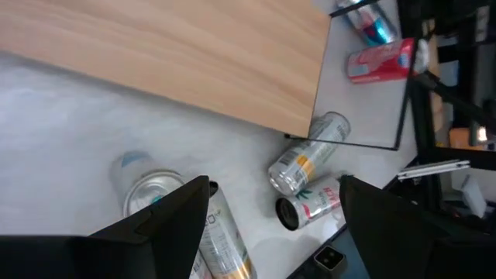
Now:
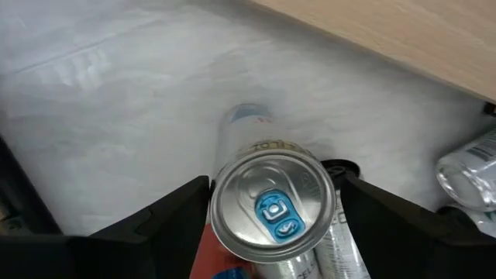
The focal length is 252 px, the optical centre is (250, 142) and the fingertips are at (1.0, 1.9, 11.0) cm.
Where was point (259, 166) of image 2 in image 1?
[147, 185]
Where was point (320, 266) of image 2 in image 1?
[206, 261]
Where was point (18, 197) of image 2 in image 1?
out of view
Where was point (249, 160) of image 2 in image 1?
[140, 184]
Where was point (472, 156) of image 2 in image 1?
[281, 164]
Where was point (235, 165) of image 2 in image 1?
[134, 187]
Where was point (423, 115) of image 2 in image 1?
[252, 144]
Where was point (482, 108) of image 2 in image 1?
[284, 135]
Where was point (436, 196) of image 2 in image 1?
[273, 192]
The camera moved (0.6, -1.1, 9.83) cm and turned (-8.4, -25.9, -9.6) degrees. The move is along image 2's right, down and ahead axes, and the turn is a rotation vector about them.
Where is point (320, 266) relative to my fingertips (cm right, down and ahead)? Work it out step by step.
Same point in image 1: (206, 261)
Lens distortion: small
Corrected for the turn = (206, 261) rotated by (8.4, 25.9, 9.6) degrees = (305, 220)
Shift in y = 220 - 266 = -46 px
Pixels from centre = 220 - 142 = 78 px
Depth = (focal length × move down - pixels from centre × move ahead) / shift = (252 × (-1.1) - 78 × 9.83) / (-46) = (-277.2 - 766.74) / (-46) = -1043.94 / (-46) = 22.7 cm
Right of the camera ≈ 6.4 cm
Down from the camera ≈ 11.3 cm
From the fingertips = (right, down, depth) - fingertips = (6.4, 11.3, 22.7) - (1.0, 1.9, 11.0) = (5.4, 9.4, 11.7) cm
Between the fingers? no
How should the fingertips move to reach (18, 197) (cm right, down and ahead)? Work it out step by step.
Same point in image 1: out of view, so can't triangulate
Estimated depth ≈ 21.4 cm
Right of the camera ≈ -19.9 cm
Down from the camera ≈ 4.8 cm
From the fingertips = (right, down, depth) - fingertips = (-19.9, 4.8, 21.4) - (1.0, 1.9, 11.0) = (-20.9, 2.9, 10.4) cm
Between the fingers? no
